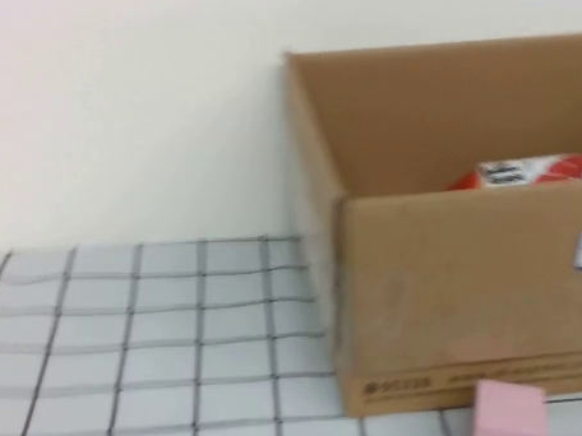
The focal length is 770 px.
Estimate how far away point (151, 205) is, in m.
0.587
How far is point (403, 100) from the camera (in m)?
0.548
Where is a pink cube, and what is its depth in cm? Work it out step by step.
Pixel: (507, 426)
Edges: (473, 423), (546, 433)
Span in the image = sqrt((546 - 473)**2 + (433 - 423)**2) = 74 px
True span ~ 3.8 cm
Depth = focal length * true span / span in the image = 770 * 3.8 / 74 = 39.5 cm
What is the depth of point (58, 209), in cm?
57.8
